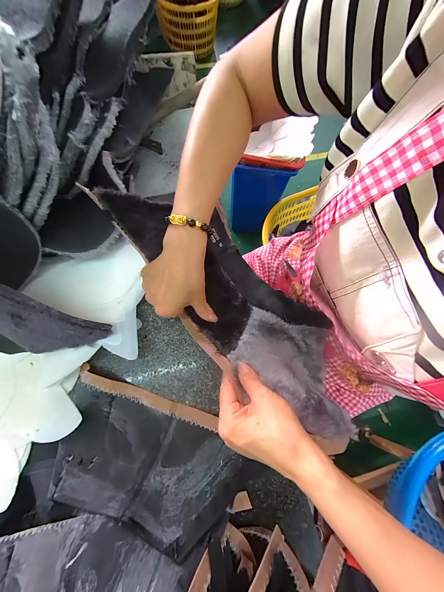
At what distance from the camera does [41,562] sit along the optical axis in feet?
0.639

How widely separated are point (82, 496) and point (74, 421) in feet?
0.251

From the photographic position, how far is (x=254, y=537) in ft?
0.783

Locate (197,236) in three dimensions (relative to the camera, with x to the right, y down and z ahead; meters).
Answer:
(-0.027, -0.067, 0.238)

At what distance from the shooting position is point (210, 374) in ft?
0.989

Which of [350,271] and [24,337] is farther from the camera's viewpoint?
[24,337]

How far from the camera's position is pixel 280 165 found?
2.573 ft

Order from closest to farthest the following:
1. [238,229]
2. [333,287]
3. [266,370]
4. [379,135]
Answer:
[379,135]
[333,287]
[266,370]
[238,229]

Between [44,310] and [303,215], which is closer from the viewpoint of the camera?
[44,310]

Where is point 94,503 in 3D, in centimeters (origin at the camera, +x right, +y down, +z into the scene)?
(-13.1, 21.4, 21.9)

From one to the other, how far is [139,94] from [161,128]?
5.8cm

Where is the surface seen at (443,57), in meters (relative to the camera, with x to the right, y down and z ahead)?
(0.142, -0.153, 0.137)

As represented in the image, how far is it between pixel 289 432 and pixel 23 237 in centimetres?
36.8

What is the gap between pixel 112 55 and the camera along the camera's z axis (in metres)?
0.336

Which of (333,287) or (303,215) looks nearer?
(333,287)

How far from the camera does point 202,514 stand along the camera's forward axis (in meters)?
0.222

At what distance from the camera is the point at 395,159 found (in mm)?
155

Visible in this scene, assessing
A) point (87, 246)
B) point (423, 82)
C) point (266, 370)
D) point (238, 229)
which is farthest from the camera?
point (238, 229)

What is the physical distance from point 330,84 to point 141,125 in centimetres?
34.5

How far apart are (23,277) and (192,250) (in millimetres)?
263

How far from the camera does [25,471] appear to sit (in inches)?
9.48

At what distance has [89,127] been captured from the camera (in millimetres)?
292

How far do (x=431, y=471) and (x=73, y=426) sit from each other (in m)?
0.674
